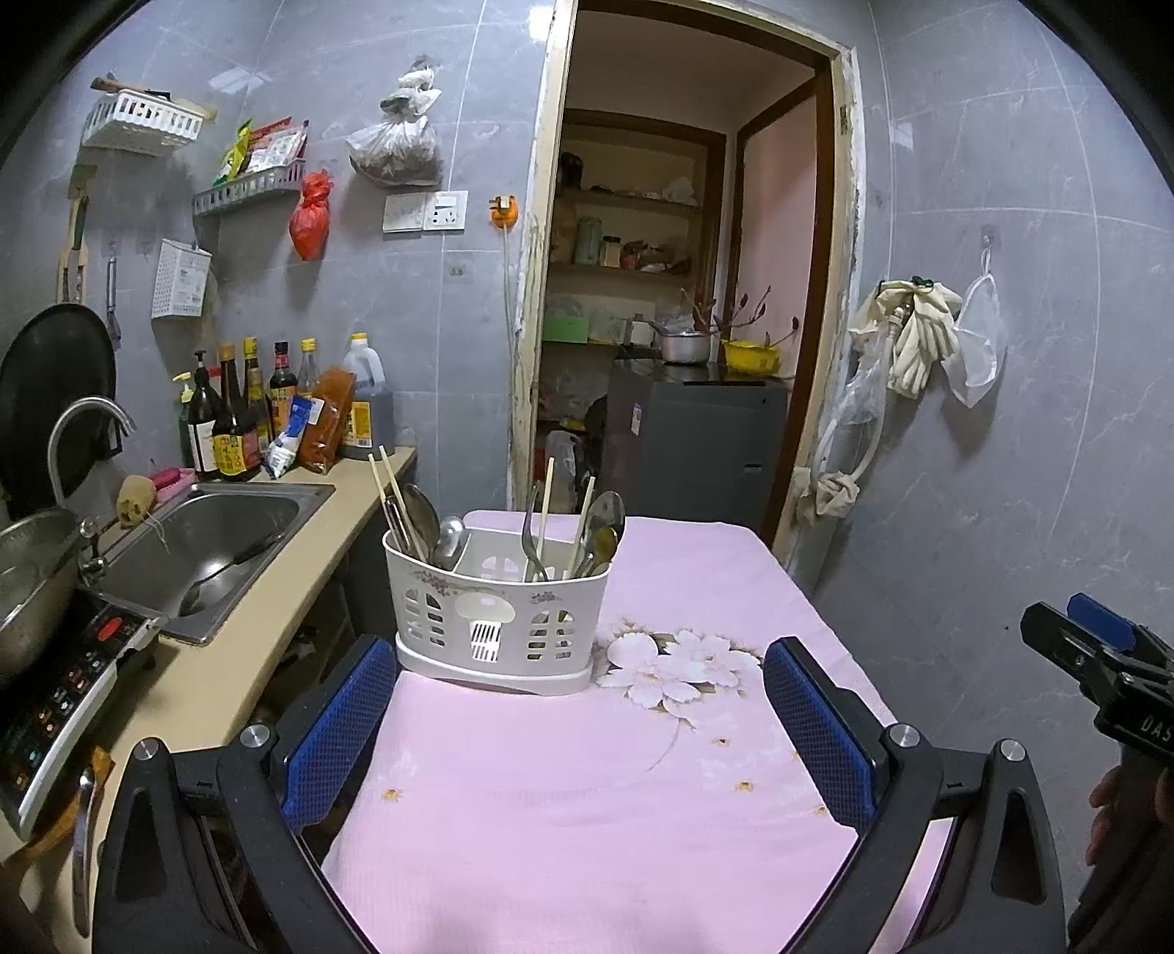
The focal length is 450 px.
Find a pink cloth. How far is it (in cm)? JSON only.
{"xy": [596, 823], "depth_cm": 26.9}
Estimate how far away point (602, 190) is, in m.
1.767
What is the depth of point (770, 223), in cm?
140.0
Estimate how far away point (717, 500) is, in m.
1.491
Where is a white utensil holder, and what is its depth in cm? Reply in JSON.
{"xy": [475, 624], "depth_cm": 34.8}
